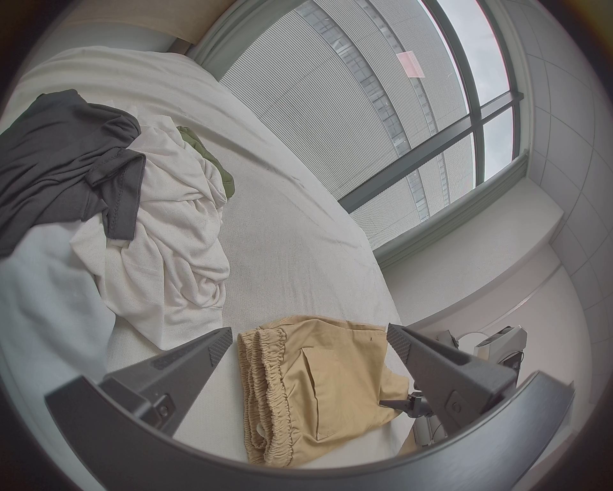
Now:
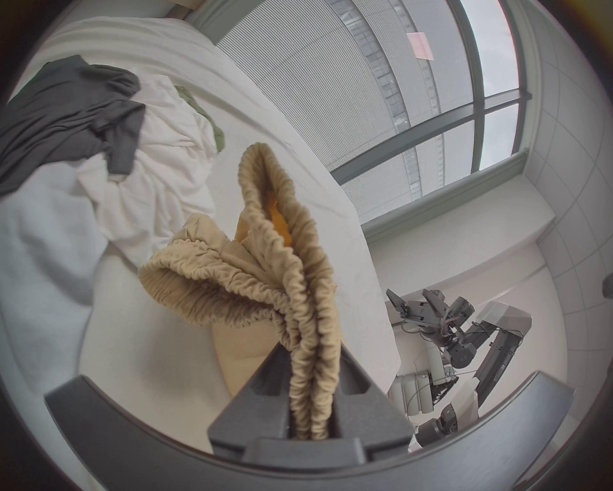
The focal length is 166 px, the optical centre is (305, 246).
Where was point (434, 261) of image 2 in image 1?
[449, 279]
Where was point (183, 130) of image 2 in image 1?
[188, 181]
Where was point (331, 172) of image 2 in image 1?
[339, 200]
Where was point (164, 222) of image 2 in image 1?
[176, 291]
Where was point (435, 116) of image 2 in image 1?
[433, 134]
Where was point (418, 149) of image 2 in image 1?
[421, 168]
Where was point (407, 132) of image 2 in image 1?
[408, 155]
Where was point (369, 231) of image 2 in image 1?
[380, 257]
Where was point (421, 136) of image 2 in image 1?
[422, 157]
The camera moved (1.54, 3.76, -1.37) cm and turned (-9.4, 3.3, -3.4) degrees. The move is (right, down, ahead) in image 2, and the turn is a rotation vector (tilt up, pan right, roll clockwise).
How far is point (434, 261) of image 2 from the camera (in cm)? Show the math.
Match in image 1: (449, 279)
Lens distortion: too large to triangulate
Depth by eye ≈ 162.8 cm
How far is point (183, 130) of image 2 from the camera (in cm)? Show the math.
Match in image 1: (188, 181)
Lens distortion: too large to triangulate
Depth by eye ≈ 15.1 cm
